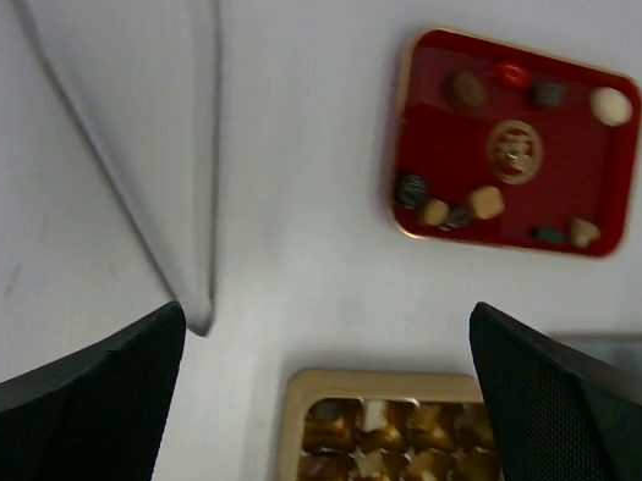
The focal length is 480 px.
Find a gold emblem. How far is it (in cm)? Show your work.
Location: (514, 149)
Edges: (514, 120), (514, 183)
Apparent size = 183 - 120 = 63 px
Actual size ≈ 5.5 cm
Depth = focal length * actual size / apparent size = 480 * 5.5 / 63 = 41.9 cm
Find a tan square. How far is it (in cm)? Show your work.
Location: (487, 203)
Edges: (480, 188), (494, 216)
Apparent size = sqrt((494 - 480)^2 + (216 - 188)^2) = 31 px
Actual size ≈ 2.8 cm
Depth = focal length * actual size / apparent size = 480 * 2.8 / 31 = 43.4 cm
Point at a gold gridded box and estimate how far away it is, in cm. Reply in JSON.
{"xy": [449, 392], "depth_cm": 37.6}
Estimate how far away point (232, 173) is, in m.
0.360
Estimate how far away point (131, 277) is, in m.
0.348
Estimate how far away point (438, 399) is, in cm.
36.2
